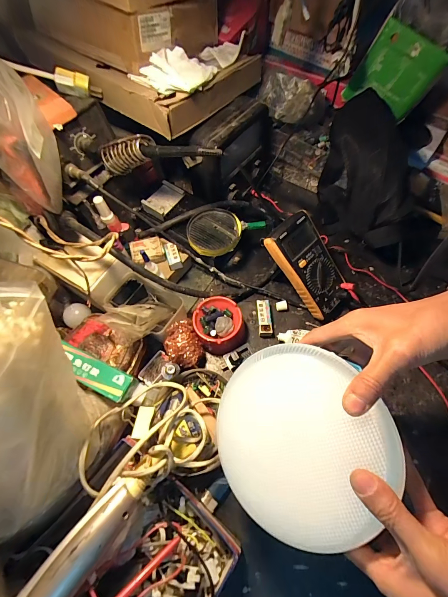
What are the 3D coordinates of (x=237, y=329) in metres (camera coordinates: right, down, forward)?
(0.021, 0.048, 0.456)

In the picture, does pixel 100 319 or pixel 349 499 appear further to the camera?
pixel 100 319

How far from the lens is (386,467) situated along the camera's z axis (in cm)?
24.2

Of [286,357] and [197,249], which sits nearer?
[286,357]

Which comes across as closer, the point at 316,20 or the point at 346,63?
the point at 346,63

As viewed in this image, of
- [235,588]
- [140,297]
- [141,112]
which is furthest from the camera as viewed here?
[140,297]

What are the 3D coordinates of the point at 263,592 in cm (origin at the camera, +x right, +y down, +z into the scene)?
(4.7, 34.4, 34.2)

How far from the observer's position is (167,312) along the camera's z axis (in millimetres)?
483

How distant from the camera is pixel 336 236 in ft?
1.903

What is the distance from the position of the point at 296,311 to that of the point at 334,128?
376mm

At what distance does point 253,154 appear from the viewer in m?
0.558

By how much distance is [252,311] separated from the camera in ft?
1.694

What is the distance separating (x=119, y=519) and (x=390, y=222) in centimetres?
55.0

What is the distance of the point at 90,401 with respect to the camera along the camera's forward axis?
377 mm

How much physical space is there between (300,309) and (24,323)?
16.02 inches

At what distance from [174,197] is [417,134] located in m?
0.498

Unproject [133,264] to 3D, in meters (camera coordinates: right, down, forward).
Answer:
(-0.127, -0.048, 0.418)

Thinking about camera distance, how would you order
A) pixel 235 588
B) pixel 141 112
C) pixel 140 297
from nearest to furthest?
pixel 235 588
pixel 141 112
pixel 140 297

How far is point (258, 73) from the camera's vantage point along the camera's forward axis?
52.6 centimetres

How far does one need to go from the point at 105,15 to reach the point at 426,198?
2.049 ft

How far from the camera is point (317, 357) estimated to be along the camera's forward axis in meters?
0.286

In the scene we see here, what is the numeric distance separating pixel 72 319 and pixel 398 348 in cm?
46.3

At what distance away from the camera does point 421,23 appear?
43.2 cm
